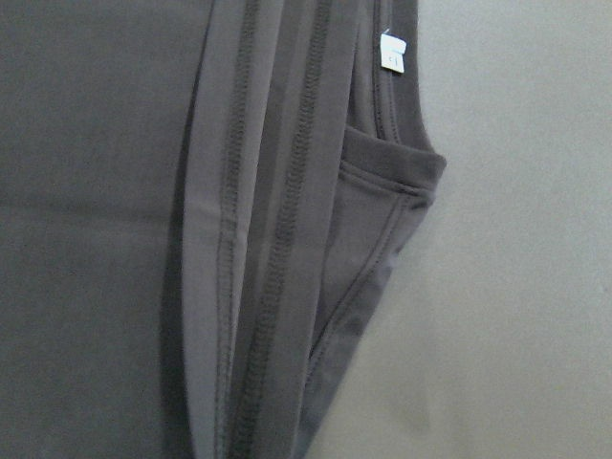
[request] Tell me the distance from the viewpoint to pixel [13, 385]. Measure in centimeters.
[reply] 15 centimeters
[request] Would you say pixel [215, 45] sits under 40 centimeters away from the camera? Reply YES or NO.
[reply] YES
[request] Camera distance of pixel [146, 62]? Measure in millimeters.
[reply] 187 millimeters
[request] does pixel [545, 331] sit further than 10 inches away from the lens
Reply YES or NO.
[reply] NO
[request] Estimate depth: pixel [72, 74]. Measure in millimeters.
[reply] 178 millimeters
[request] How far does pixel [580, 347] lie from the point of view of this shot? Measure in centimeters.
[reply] 20 centimeters
